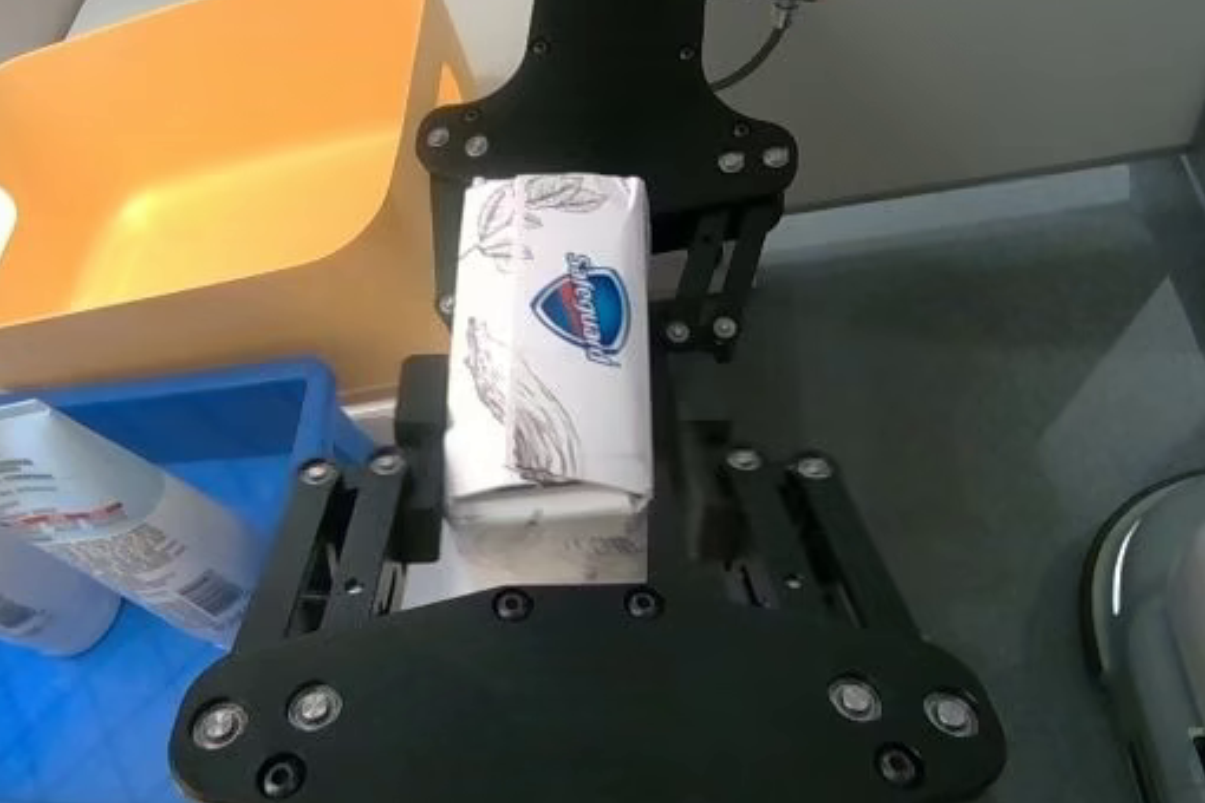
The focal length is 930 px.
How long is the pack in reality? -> Approx. 2.6 inches
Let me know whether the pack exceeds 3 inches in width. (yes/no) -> No
